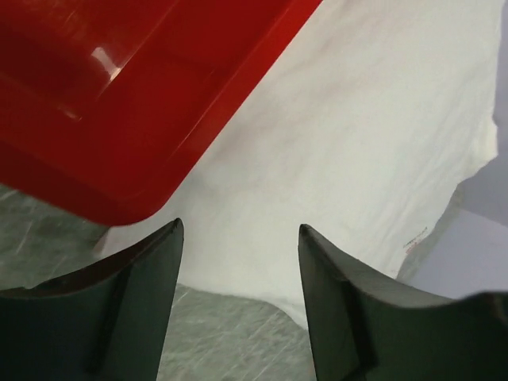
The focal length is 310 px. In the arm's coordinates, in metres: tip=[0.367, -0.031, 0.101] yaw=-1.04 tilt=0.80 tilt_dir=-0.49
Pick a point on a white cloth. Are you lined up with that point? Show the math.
White cloth: at (353, 142)
Spot straight below the gripper: (159, 171)
Error right in the image: about 0.225 m
Error up in the image: about -0.028 m (as if seen from straight overhead; perspective puts the point's pixel above the landing spot)
Image right, in the arm's axes = (cos(yaw), sin(yaw)) = (cos(-1.04), sin(-1.04)) = (0.506, -0.862)
Image up, in the arm's axes = (-sin(yaw), cos(yaw)) = (0.862, 0.506)
Move = error right * image right + error up * image up = 0.225 * (0.506, -0.862) + (-0.028) * (0.862, 0.506) = (0.090, -0.208) m
Goal = tip + move = (0.367, -0.031) + (0.090, -0.208) = (0.457, -0.239) m
Distance to move = sqrt(0.090^2 + (-0.208)^2) = 0.227 m
Lined up (within 0.02 m)? 0.227 >= 0.02, so no
